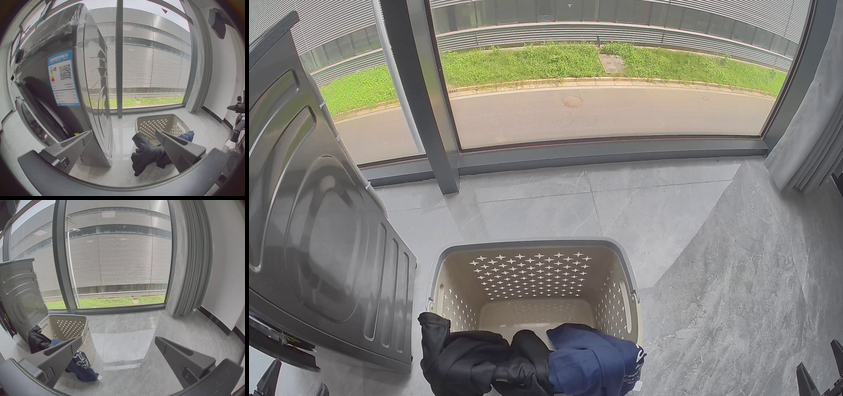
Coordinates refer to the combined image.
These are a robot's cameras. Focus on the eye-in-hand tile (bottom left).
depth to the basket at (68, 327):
52 centimeters
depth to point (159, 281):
110 centimeters
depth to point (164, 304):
124 centimeters
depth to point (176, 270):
82 centimeters
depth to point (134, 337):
74 centimeters
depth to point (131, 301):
117 centimeters
